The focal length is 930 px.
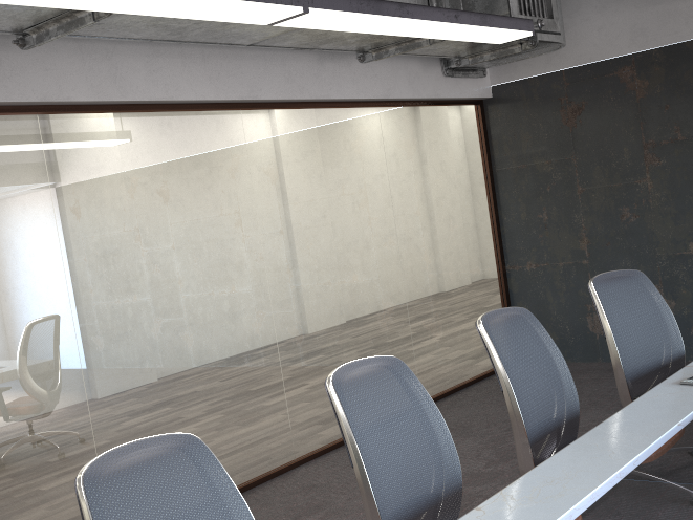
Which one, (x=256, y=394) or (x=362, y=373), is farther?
(x=256, y=394)

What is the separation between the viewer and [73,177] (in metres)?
4.99

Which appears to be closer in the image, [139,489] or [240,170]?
[139,489]

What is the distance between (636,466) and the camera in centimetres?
289

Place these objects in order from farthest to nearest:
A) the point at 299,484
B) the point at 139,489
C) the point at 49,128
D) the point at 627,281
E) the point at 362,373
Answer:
the point at 299,484 > the point at 49,128 > the point at 627,281 > the point at 362,373 > the point at 139,489

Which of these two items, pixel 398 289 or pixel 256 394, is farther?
pixel 398 289

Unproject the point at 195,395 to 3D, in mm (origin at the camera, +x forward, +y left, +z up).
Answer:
(5546, 910, -819)

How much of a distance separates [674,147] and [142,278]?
4.53 meters

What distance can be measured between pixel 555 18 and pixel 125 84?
3.05m

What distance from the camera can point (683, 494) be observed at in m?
2.59

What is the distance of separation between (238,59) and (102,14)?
2043 mm

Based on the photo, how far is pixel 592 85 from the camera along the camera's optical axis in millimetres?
7908

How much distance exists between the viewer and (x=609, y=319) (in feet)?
14.3

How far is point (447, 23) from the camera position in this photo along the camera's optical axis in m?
4.55

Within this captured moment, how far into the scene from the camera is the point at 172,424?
5.39 metres

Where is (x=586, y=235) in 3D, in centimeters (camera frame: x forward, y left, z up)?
(812, -206, 21)

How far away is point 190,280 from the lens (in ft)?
18.4

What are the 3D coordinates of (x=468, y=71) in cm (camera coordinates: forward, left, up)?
(810, -104, 161)

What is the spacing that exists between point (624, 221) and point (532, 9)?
7.66 ft

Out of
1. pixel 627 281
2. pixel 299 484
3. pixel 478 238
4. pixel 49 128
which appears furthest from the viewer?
pixel 478 238

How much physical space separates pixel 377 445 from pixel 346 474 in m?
3.11

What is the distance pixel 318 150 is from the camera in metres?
6.66

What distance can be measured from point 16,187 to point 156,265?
990mm
